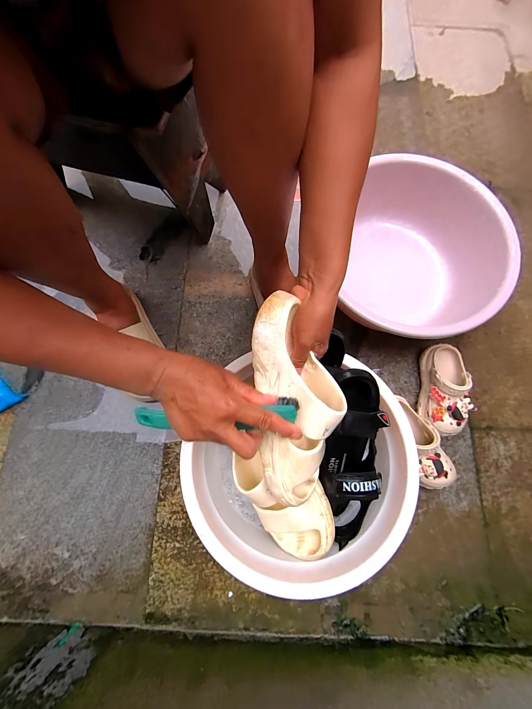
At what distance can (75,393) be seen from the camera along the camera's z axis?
0.551 m

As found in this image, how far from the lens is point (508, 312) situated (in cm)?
61.9

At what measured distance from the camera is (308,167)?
30.5cm

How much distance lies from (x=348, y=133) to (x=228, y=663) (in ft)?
2.282

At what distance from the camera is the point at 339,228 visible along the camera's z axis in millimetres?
313

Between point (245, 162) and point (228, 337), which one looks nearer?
point (245, 162)

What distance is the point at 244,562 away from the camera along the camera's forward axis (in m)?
0.380

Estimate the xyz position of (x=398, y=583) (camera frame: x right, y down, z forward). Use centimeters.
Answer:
(22.6, 39.2, 47.0)

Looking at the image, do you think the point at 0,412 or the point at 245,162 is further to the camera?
the point at 0,412

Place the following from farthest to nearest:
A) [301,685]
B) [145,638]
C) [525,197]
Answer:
[525,197] > [145,638] > [301,685]

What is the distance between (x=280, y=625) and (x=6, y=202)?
0.655 meters

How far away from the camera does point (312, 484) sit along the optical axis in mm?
386

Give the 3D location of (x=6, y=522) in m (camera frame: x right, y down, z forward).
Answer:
(-0.465, 0.301, 0.492)

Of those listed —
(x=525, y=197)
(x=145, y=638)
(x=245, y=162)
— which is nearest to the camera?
(x=245, y=162)

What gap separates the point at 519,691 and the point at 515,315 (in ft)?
2.060

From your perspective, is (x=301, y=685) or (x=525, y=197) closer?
(x=301, y=685)

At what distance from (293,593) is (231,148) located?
55.4 centimetres

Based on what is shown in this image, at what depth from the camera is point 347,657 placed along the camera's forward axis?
0.411 metres

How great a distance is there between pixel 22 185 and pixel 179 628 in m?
0.634

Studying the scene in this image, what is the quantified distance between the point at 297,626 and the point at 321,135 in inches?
27.29

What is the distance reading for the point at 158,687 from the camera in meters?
0.357

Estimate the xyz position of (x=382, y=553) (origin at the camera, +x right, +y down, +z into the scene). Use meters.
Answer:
(0.162, 0.277, 0.382)

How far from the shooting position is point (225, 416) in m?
0.277
